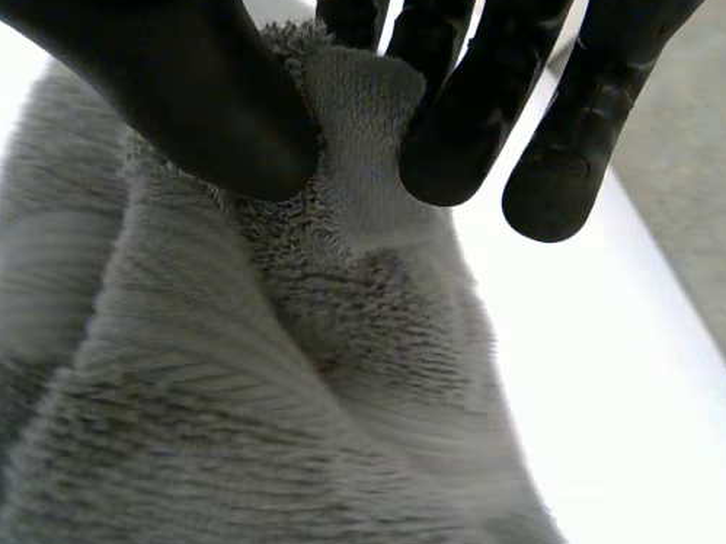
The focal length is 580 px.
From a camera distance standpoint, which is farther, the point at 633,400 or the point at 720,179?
the point at 720,179

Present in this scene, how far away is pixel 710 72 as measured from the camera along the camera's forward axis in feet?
2.135

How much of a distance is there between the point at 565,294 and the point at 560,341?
53 millimetres

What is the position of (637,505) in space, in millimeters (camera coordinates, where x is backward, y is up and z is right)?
(-311, -125, 147)

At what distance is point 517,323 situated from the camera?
33.2cm

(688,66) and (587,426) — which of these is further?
(688,66)

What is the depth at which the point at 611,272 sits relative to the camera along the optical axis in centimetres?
48.9

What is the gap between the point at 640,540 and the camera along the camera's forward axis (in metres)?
0.294

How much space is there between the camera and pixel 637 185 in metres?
0.689

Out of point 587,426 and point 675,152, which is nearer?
point 587,426

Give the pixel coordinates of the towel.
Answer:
(269, 450)

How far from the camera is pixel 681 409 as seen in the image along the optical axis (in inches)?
16.68

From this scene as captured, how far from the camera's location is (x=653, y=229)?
0.661 m

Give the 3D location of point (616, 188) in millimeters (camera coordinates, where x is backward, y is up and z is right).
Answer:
(-681, 101, 304)

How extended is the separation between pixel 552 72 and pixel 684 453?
0.591 m

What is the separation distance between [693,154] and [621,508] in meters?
0.497

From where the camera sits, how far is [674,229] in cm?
64.6

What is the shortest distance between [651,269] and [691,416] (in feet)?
0.617
